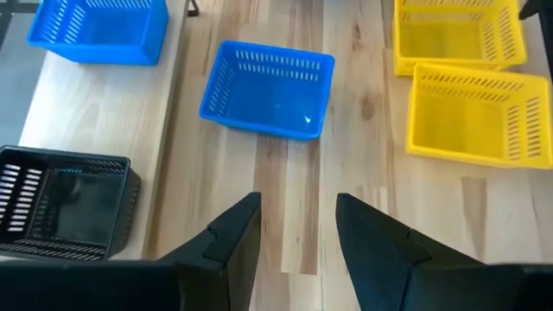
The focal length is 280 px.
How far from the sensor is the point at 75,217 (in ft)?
1.12

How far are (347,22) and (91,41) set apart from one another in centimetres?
38.9

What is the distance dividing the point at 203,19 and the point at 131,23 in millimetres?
110

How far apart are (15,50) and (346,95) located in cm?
207.0

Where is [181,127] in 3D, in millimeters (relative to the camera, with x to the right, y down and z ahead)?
(-143, -45, 411)

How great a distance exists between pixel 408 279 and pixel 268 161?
1.091 ft

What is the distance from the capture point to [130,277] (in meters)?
0.03

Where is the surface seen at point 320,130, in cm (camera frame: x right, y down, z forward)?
(5.0, -3.2, 33.4)

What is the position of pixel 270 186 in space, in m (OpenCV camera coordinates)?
(-0.010, 0.038, 0.380)

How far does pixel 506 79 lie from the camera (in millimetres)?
341

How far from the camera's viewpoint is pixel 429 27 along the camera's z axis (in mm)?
427

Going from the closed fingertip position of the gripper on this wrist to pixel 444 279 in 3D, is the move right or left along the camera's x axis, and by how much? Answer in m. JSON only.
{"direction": "right", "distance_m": 0.019}

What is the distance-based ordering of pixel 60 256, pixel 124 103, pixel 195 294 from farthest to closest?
1. pixel 124 103
2. pixel 60 256
3. pixel 195 294

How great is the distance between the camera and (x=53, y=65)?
399mm

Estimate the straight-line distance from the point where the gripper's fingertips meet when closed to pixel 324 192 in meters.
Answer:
0.27

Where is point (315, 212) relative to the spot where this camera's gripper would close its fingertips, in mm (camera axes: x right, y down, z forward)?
(39, 53, 257)

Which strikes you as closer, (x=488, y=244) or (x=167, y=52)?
(x=488, y=244)

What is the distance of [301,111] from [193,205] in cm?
20.1

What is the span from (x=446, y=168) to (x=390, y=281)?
36.2cm

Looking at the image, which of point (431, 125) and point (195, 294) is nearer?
point (195, 294)

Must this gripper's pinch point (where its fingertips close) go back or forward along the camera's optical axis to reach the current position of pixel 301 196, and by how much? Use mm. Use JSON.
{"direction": "forward", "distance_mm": 264}

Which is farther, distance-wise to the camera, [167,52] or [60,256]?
[167,52]

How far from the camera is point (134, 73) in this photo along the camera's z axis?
1.274ft

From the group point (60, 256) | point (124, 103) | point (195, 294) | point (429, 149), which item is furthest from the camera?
point (124, 103)

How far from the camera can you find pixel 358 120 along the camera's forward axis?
0.40m

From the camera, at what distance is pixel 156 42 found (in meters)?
0.38

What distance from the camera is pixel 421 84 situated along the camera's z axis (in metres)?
0.37
